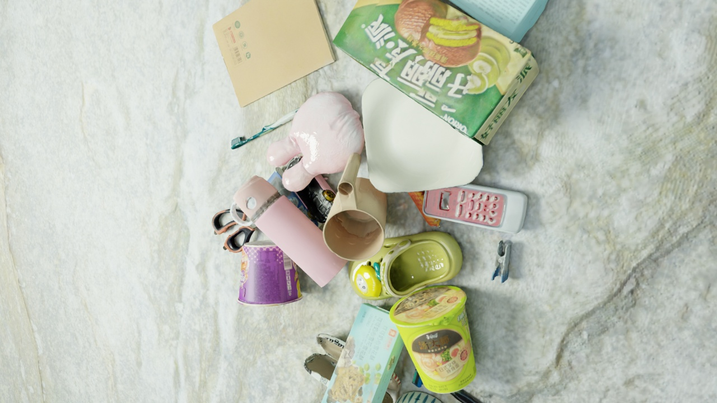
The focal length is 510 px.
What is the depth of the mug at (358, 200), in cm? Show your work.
Edges: (360, 154), (328, 247)
True size across the line of sight ~ 13.9 cm
Size in pixels = sqrt((360 - 328)**2 + (247 - 154)**2) = 98 px
Depth = focal length * true size / size in pixels = 510 * 13.9 / 98 = 72.3 cm
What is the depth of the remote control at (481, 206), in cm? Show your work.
Edges: (423, 198), (525, 215)
True size across the line of sight ~ 13.9 cm
Size in pixels = sqrt((525 - 423)**2 + (215 - 198)**2) = 103 px
Depth = focal length * true size / size in pixels = 510 * 13.9 / 103 = 68.8 cm
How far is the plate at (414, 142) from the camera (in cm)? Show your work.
Edges: (364, 145), (482, 145)
True size across the line of sight ~ 15.9 cm
Size in pixels = 482 - 364 = 118 px
Depth = focal length * true size / size in pixels = 510 * 15.9 / 118 = 68.7 cm
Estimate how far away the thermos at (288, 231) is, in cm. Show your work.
Edges: (238, 189), (338, 272)
True size across the line of sight ~ 20.5 cm
Size in pixels = sqrt((338 - 238)**2 + (272 - 189)**2) = 130 px
Depth = focal length * true size / size in pixels = 510 * 20.5 / 130 = 80.4 cm
